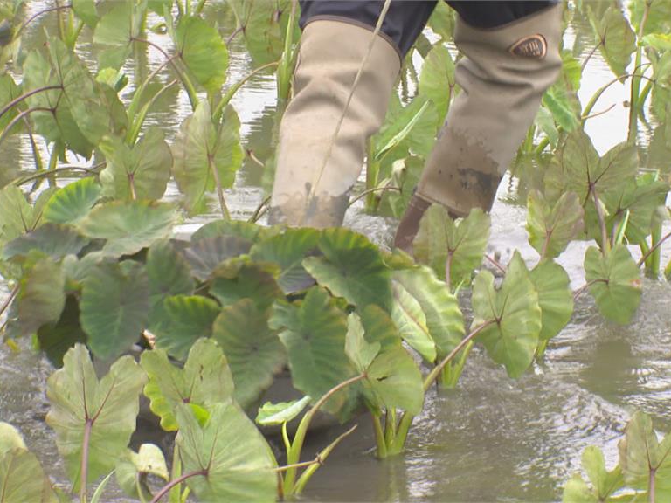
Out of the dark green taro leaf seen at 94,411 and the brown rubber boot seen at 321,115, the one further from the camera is the brown rubber boot.
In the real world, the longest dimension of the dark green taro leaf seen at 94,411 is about 17 cm.
